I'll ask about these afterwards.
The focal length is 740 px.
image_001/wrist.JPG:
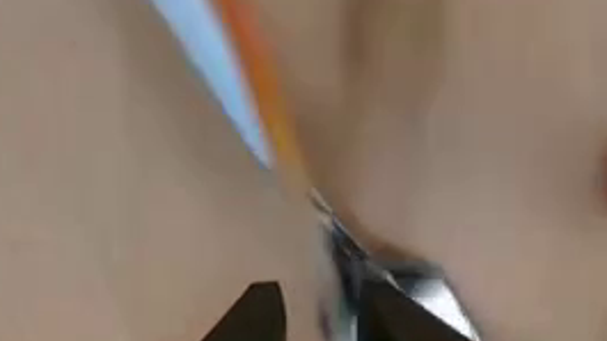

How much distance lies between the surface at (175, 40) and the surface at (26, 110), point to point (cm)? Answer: 2.8 cm
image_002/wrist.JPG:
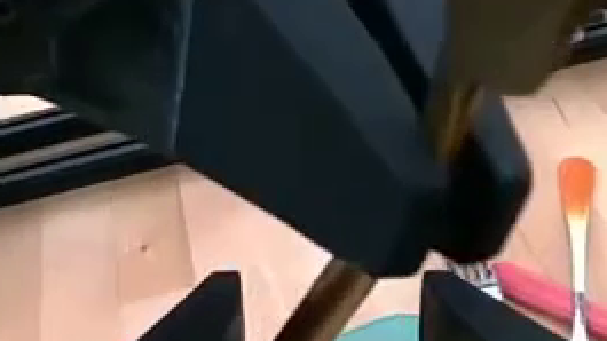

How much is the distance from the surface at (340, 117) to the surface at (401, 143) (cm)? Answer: 0.6 cm
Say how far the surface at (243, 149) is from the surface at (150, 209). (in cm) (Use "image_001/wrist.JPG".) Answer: 2.1 cm
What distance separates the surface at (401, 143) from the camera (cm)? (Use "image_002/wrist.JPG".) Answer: 6.9 cm
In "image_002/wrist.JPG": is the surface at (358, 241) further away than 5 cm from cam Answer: yes
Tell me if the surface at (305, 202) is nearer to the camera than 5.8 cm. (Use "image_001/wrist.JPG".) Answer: no
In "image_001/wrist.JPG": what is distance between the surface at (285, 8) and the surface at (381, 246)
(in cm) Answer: 4.7 cm
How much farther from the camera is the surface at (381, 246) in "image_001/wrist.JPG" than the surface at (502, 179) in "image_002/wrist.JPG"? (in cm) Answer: 6.5 cm
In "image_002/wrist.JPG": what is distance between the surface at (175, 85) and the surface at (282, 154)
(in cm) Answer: 2.0 cm
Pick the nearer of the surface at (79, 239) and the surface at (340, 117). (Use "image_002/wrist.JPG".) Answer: the surface at (340, 117)
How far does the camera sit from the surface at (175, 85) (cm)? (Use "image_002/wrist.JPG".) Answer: 9.1 cm
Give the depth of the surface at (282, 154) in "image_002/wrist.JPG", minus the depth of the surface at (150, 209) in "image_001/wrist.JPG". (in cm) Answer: -5.0 cm
